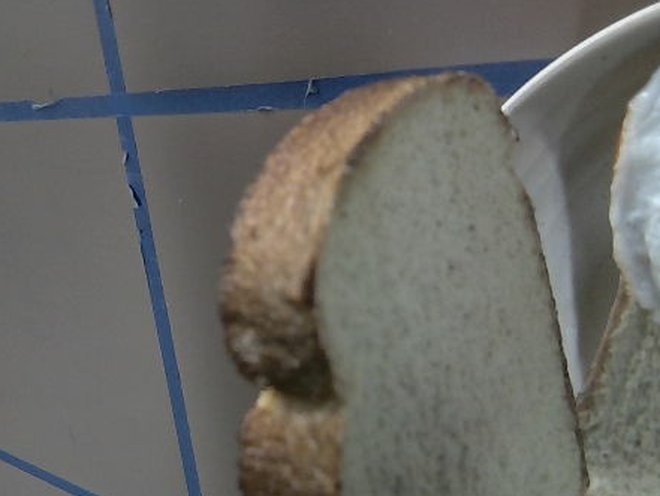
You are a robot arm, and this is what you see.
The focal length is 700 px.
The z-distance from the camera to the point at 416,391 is 11 cm.
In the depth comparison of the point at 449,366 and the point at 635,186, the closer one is the point at 449,366.
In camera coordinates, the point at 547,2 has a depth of 19 cm.
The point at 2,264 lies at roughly 40 cm from the camera.
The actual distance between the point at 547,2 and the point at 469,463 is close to 13 cm.
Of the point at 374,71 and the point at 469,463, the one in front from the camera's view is the point at 469,463.
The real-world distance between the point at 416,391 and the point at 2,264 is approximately 35 cm.
